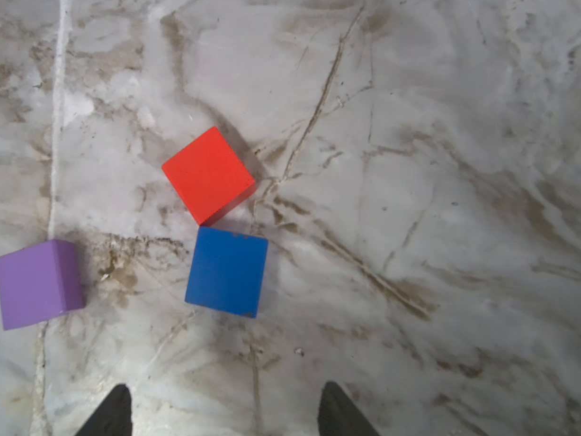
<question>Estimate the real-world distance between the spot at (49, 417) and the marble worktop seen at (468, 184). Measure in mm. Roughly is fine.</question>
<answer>207 mm</answer>
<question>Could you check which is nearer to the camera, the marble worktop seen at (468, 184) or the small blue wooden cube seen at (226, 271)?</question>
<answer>the small blue wooden cube</answer>
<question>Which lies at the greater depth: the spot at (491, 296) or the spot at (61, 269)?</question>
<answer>the spot at (491, 296)</answer>
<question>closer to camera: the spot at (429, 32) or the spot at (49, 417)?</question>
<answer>the spot at (49, 417)</answer>
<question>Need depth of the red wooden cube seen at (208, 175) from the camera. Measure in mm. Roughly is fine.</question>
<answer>131 mm</answer>
